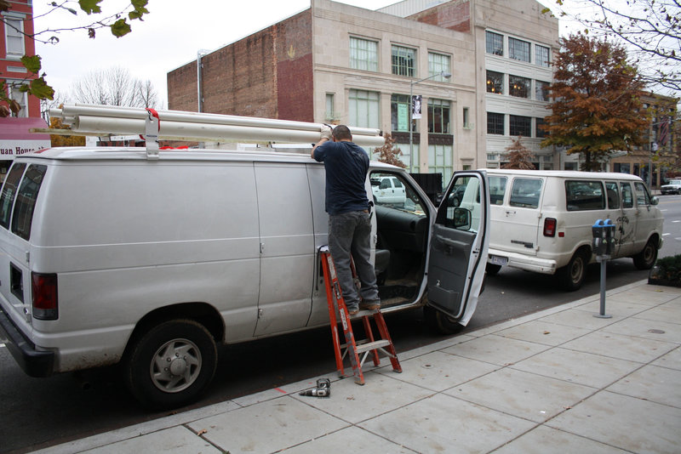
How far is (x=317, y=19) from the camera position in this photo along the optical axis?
3447cm

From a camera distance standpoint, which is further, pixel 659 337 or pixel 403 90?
pixel 403 90

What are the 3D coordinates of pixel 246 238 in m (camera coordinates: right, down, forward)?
(-0.84, 0.10, 4.70)

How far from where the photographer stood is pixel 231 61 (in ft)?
142

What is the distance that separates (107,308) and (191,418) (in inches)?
42.4

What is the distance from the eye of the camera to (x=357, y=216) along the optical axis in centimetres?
509

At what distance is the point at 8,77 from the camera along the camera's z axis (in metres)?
27.2

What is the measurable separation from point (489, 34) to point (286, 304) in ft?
151

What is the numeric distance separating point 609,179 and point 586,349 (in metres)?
5.30

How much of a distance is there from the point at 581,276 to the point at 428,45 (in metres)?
34.6

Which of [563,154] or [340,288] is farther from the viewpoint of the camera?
[563,154]

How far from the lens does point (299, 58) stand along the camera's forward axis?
3569 cm

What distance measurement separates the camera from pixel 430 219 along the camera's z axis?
21.0 ft

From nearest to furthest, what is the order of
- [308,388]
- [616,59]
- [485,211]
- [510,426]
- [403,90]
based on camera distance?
[510,426] < [308,388] < [485,211] < [616,59] < [403,90]

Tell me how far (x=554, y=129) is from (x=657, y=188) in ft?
96.0

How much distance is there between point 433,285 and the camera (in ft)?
20.3

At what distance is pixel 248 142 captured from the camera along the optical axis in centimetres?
550

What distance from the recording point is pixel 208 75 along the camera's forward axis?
1839 inches

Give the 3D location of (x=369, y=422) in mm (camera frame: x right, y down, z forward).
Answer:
(218, 1498, 4035)

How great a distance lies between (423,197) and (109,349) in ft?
12.6

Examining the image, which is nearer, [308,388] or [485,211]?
[308,388]

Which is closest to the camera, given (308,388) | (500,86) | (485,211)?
(308,388)

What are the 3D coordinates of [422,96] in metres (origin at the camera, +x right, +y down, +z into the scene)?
(6.27, -9.97, 40.34)
